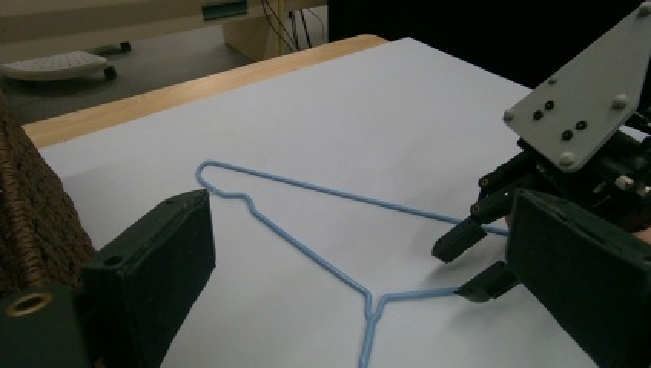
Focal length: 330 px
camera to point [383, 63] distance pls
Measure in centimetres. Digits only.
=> 56.1
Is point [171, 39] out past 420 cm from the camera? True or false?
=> false
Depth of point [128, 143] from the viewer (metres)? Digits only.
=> 0.365
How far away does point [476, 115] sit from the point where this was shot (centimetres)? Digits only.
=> 45.6
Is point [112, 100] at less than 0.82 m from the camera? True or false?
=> false
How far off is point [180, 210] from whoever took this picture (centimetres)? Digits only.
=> 8.2
